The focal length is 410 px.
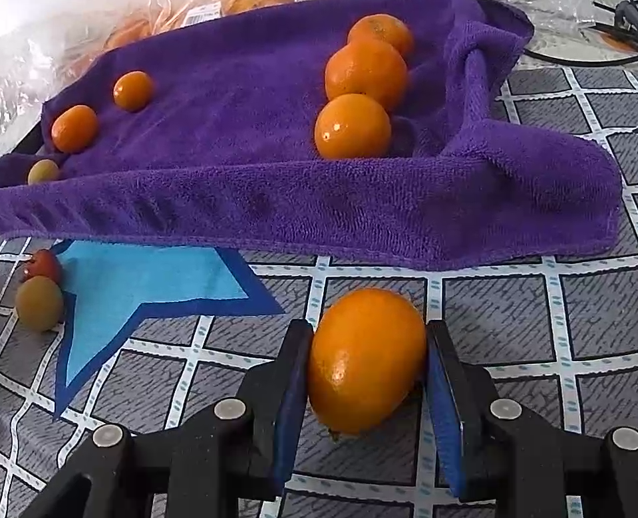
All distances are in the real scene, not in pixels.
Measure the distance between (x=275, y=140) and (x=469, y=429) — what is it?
0.17 meters

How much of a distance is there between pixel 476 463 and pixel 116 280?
0.17 metres

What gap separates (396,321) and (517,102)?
0.16m

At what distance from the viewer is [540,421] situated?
0.226ft

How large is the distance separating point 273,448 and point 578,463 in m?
0.06

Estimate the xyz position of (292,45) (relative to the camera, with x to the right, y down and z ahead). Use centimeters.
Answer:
(-2.4, -16.2, 28.4)

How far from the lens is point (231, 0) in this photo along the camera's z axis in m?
0.33

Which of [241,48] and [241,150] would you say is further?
[241,48]

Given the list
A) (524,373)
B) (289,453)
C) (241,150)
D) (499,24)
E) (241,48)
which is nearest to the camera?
(289,453)

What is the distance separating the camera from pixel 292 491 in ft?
0.35

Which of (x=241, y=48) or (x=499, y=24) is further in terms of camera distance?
(x=241, y=48)

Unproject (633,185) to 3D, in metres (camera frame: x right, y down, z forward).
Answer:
(0.135, -0.030, 0.137)

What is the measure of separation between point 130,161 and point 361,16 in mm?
190

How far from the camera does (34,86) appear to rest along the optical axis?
1.133 feet

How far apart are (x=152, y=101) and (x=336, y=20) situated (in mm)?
154

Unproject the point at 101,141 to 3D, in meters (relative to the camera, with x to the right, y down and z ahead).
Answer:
(-0.166, -0.083, 0.268)

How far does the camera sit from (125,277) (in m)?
0.18

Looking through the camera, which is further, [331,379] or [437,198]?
[437,198]

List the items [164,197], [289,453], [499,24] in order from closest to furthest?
[289,453] < [164,197] < [499,24]

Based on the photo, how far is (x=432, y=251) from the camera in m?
0.14

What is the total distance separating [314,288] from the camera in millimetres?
152

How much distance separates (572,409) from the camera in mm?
98

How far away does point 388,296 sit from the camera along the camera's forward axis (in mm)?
111
